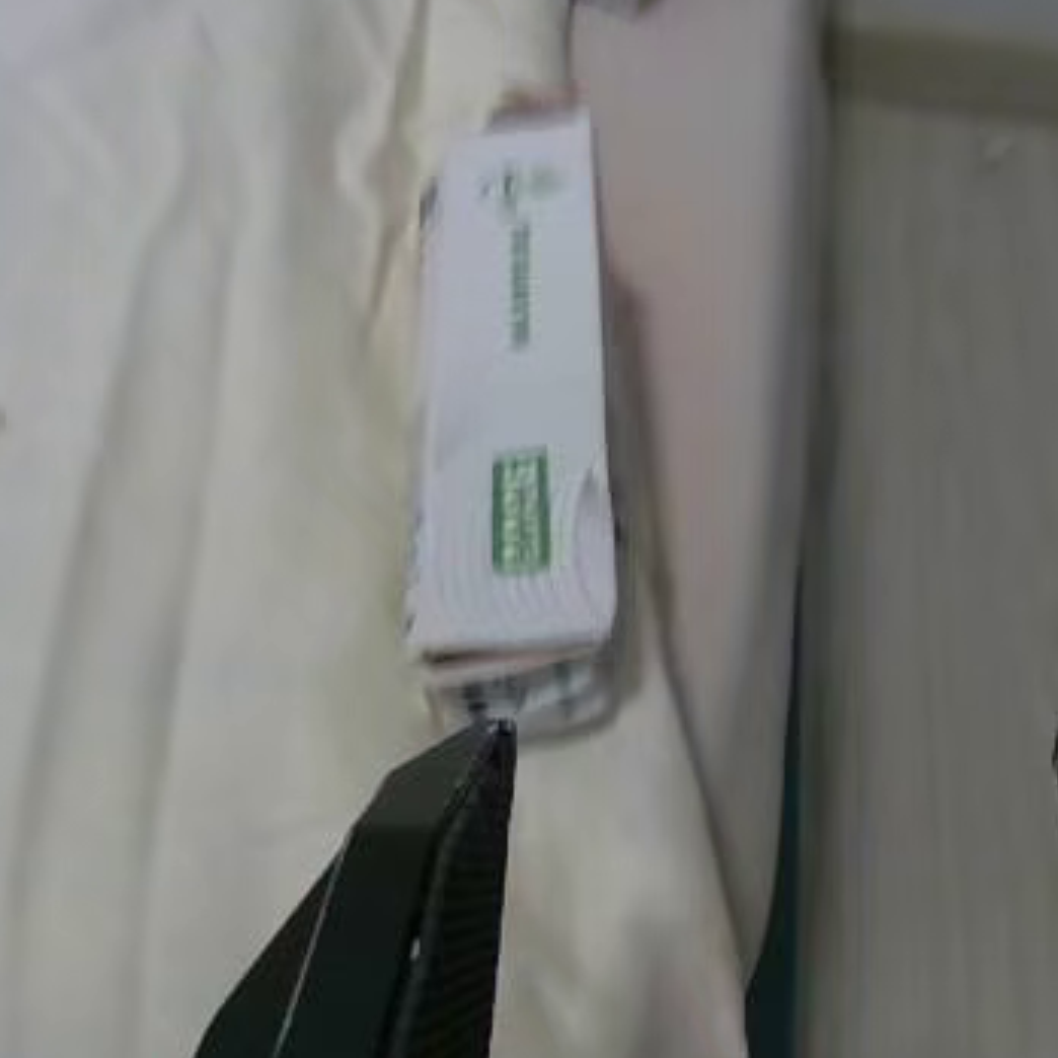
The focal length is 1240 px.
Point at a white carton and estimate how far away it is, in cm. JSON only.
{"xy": [515, 585], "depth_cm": 20.2}
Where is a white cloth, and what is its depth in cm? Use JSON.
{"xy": [62, 728], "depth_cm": 17.6}
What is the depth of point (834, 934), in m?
0.618
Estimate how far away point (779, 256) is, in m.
0.301
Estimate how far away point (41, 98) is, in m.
0.230
